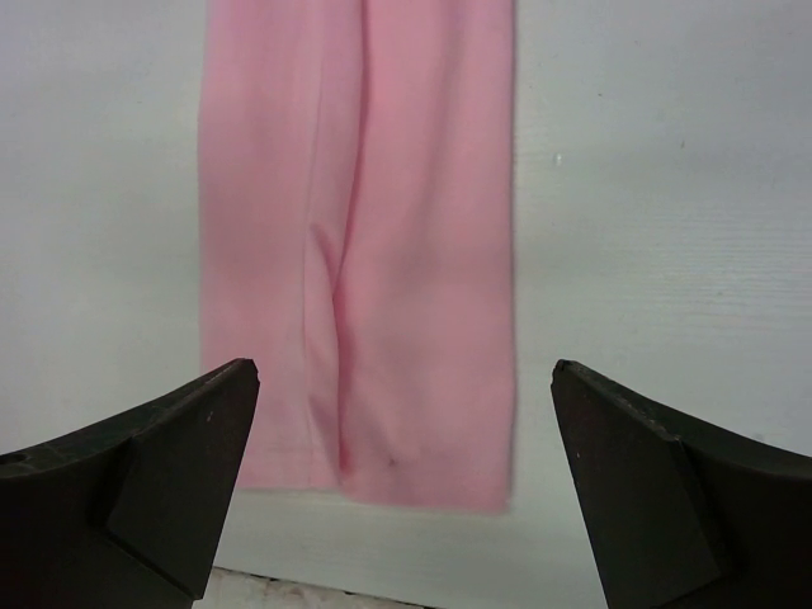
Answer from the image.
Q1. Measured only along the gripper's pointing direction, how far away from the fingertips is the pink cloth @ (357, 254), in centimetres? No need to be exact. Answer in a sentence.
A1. In the pointing direction, the distance still to close between the jaws and the pink cloth @ (357, 254) is 10 centimetres.

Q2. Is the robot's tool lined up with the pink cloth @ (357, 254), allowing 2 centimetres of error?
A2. no

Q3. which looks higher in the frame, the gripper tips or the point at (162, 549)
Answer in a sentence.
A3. In the frame, the gripper tips appear higher than the point at (162, 549).

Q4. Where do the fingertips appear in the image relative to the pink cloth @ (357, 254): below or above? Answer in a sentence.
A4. The fingertips appear below the pink cloth @ (357, 254) in the image.

